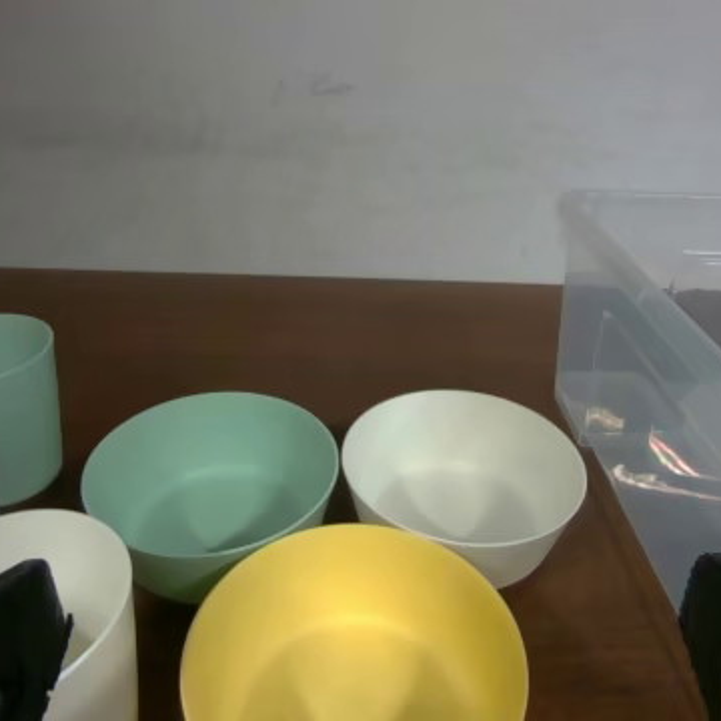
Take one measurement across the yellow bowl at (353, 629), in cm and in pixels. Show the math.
Real size ≈ 11.7 cm
Edge pixels: (195, 622), (513, 622)
Size in the image = 513 − 195 = 318 px
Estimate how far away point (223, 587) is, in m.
0.25
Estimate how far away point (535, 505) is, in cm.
34.8
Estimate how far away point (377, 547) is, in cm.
27.4
